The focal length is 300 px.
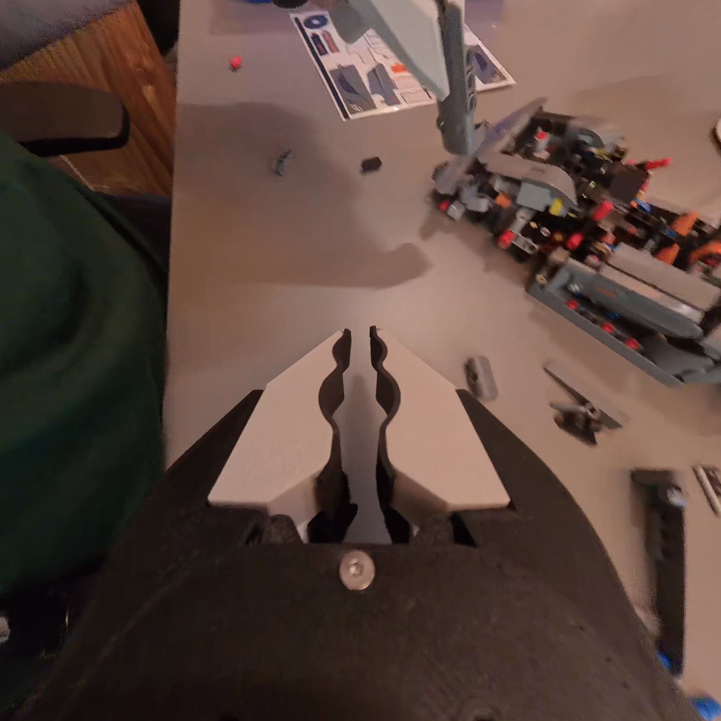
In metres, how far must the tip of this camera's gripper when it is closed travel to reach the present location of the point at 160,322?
0.120

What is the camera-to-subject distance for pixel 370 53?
27.2cm

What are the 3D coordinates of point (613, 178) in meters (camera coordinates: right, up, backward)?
(0.148, 0.107, -0.178)

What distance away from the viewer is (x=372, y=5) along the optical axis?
0.378 feet

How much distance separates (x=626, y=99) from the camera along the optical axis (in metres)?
0.270

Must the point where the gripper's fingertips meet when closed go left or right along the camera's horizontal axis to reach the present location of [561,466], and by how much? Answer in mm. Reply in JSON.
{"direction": "right", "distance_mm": 109}

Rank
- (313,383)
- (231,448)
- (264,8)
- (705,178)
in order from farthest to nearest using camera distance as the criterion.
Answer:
(264,8), (705,178), (313,383), (231,448)

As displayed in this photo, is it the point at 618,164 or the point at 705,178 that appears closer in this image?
the point at 618,164

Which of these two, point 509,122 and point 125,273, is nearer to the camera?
point 125,273

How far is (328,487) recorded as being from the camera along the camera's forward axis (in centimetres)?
7.2

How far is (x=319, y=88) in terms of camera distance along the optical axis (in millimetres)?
255

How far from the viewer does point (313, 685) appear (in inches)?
1.51

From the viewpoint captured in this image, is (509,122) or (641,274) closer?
(641,274)

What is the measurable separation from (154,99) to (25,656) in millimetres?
659

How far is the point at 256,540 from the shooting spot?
0.060m

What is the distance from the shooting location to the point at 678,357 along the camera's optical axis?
6.54 inches

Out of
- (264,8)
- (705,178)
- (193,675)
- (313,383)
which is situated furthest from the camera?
(264,8)

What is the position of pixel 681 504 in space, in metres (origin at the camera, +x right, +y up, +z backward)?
(0.149, -0.067, -0.141)

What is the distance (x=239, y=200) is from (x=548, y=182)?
19.6cm

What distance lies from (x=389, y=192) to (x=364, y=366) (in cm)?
13.6

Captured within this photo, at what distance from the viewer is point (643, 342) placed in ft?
0.596

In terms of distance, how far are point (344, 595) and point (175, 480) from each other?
0.147 feet

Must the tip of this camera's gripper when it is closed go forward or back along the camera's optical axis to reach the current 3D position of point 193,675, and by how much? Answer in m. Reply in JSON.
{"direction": "back", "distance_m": 0.113}

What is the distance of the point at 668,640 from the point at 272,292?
0.858 feet

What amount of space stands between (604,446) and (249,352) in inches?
8.22

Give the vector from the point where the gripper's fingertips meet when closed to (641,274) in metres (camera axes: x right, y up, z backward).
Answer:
(0.144, 0.030, -0.004)

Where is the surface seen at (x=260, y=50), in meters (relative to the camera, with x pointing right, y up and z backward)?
(-0.089, 0.275, -0.268)
